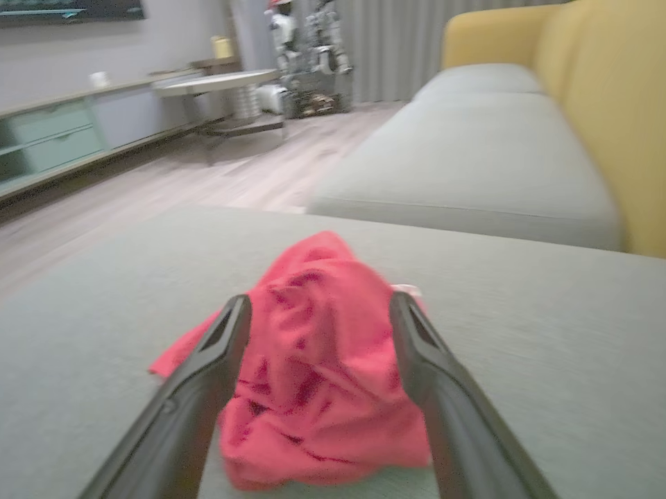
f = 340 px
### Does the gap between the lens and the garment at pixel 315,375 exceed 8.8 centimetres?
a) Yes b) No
a

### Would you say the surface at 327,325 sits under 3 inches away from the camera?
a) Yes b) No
b

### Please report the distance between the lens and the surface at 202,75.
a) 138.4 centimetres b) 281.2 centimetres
b

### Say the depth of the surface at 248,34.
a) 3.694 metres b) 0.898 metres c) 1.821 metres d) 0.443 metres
a

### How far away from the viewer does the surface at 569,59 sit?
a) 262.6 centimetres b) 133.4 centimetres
b

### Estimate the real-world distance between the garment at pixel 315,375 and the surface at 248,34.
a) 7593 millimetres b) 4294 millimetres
b

